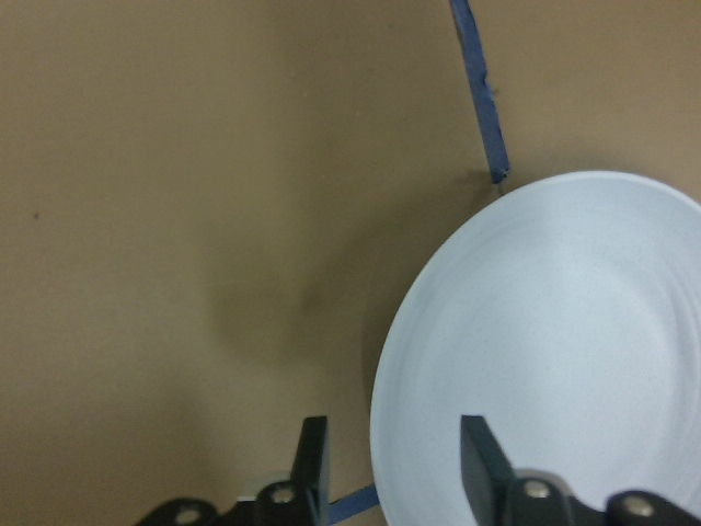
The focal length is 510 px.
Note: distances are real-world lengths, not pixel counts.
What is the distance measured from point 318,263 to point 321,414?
0.063m

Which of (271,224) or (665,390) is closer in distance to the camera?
(271,224)

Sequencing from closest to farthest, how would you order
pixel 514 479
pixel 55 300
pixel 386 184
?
pixel 514 479 → pixel 55 300 → pixel 386 184

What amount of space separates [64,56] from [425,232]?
5.93 inches

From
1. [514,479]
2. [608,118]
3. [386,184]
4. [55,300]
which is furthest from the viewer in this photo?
[608,118]

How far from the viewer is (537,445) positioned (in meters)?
0.238

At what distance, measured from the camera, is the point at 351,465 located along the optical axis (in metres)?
0.218

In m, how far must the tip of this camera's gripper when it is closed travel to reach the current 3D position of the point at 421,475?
0.066

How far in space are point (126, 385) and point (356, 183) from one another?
119 mm

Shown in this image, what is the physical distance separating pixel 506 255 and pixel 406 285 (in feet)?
0.152

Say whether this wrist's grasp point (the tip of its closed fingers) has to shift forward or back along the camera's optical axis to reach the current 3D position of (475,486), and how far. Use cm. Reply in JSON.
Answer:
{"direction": "back", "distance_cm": 2.4}

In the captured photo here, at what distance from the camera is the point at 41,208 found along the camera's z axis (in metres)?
0.180

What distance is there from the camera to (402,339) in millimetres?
199

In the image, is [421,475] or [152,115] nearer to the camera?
[152,115]

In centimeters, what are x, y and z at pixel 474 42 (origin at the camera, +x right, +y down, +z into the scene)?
(5.2, -9.5, 21.7)

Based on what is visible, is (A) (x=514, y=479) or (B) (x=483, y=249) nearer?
(A) (x=514, y=479)

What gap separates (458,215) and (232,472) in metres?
0.142

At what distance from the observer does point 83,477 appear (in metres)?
0.191

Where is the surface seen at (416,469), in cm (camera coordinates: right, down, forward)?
(2.7, 8.7, 21.5)

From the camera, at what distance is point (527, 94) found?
0.226 meters

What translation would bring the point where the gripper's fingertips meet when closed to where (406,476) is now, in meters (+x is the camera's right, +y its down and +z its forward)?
(0.010, 0.030, 0.050)

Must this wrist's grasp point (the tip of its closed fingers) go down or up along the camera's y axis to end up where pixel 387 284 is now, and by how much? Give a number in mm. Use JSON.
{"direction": "up", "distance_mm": 49}

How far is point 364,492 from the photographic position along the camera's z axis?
0.723 ft

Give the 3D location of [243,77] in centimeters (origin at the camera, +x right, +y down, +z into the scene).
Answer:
(-4.2, -7.2, 19.4)

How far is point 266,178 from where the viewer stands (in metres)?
0.199

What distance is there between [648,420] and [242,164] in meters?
0.231

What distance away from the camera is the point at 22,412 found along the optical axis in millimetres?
183
